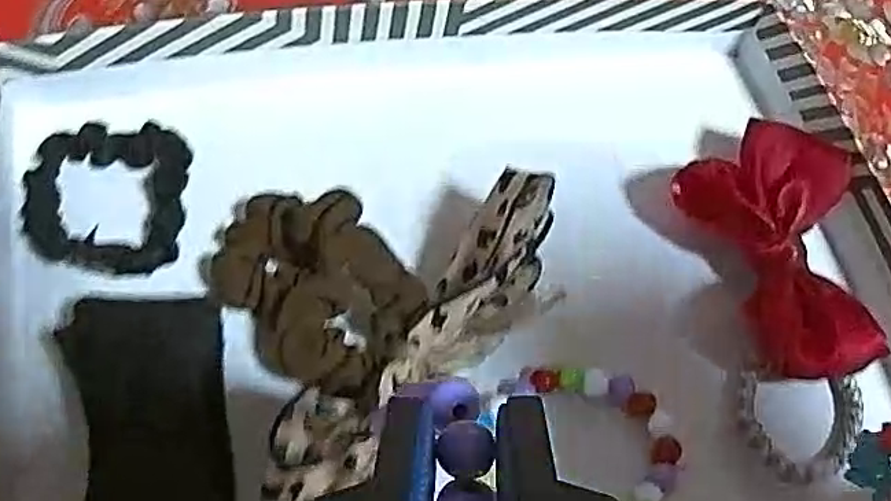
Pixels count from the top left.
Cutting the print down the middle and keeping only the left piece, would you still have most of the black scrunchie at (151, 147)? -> yes
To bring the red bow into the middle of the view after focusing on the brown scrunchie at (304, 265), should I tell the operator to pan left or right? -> right
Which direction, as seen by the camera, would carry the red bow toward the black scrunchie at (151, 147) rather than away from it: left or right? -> left
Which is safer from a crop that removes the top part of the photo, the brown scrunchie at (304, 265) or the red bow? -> the brown scrunchie
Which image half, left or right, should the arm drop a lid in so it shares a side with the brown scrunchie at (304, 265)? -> left
